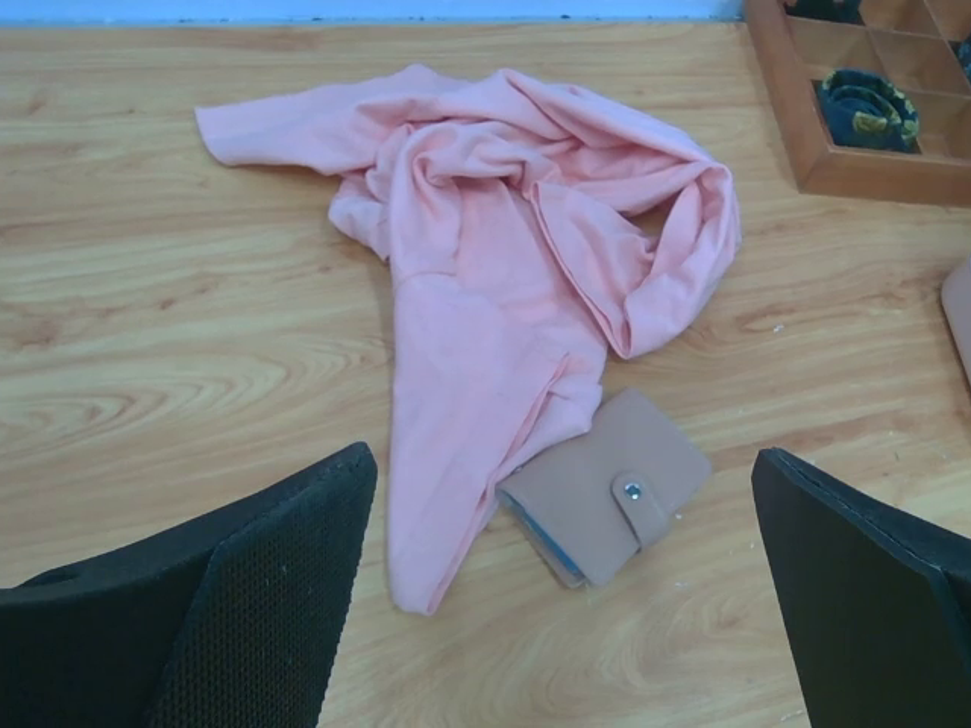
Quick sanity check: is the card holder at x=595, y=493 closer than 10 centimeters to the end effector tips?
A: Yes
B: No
B
